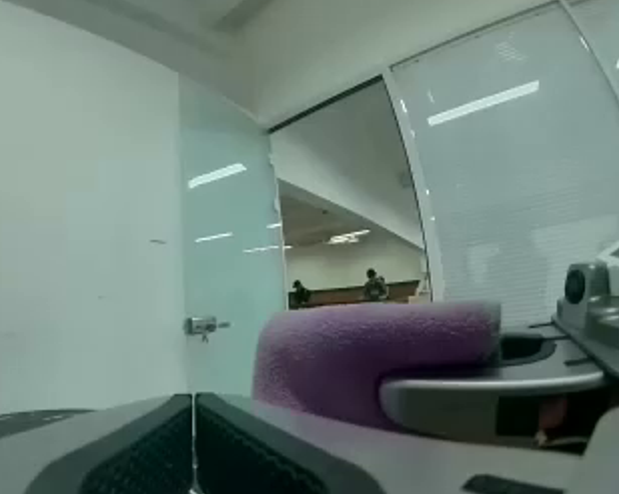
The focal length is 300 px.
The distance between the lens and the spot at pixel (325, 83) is 77.0 in.
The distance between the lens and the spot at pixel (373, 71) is 71.7 in.
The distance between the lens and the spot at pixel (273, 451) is 2.8 in.
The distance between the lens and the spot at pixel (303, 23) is 80.2 in.
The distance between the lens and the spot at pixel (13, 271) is 27.4 in.
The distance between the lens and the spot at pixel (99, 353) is 36.5 in.
